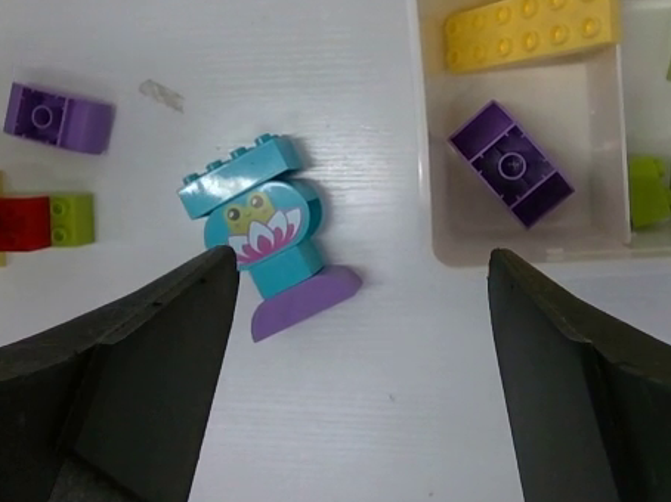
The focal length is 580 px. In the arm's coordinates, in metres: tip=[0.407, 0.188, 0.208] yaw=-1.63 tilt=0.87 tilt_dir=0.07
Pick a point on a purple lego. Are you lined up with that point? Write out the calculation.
Purple lego: pixel (495, 146)
Spot straight below the gripper: (423, 216)
Error right in the image ≈ 0.039 m
Error up in the image ≈ 0.037 m
Image right, in the arm's axes = (cos(yaw), sin(yaw)) = (cos(-1.63), sin(-1.63)) = (-0.059, -0.998)
Image up, in the arm's axes = (-sin(yaw), cos(yaw)) = (0.998, -0.059)
Move = error right × image right + error up × image up = 0.039 × (-0.059, -0.998) + 0.037 × (0.998, -0.059) = (0.035, -0.041) m
New position = tip + move = (0.407, 0.188) + (0.035, -0.041) = (0.442, 0.147) m
Length of the move = √(0.035² + (-0.041)²) = 0.054 m
Lined up (within 0.02 m)? 0.054 ≥ 0.02, so no
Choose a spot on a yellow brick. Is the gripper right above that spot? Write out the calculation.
Yellow brick: pixel (571, 15)
Spot straight below the gripper: (423, 216)
Error right in the image ≈ 0.071 m
Error up in the image ≈ 0.095 m
Image right, in the arm's axes = (cos(yaw), sin(yaw)) = (cos(-1.63), sin(-1.63)) = (-0.059, -0.998)
Image up, in the arm's axes = (-sin(yaw), cos(yaw)) = (0.998, -0.059)
Move = error right × image right + error up × image up = 0.071 × (-0.059, -0.998) + 0.095 × (0.998, -0.059) = (0.091, -0.076) m
New position = tip + move = (0.407, 0.188) + (0.091, -0.076) = (0.498, 0.112) m
Length of the move = √(0.091² + (-0.076)²) = 0.119 m
Lined up (within 0.02 m)? 0.119 ≥ 0.02, so no
